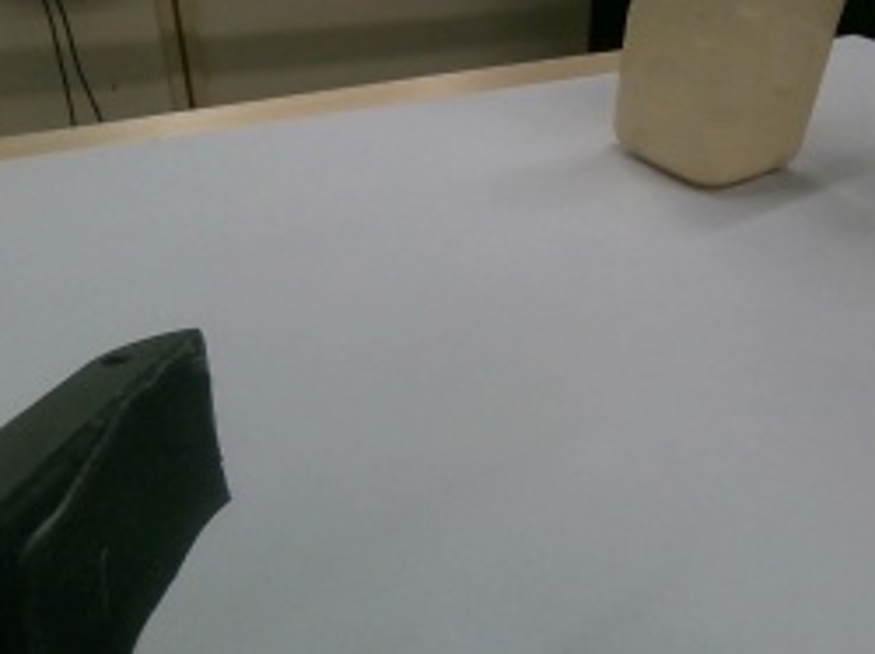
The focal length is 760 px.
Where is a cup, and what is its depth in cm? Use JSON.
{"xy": [733, 15], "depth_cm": 33.1}
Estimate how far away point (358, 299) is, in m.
0.284
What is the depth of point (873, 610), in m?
0.186
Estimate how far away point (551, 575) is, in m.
0.189
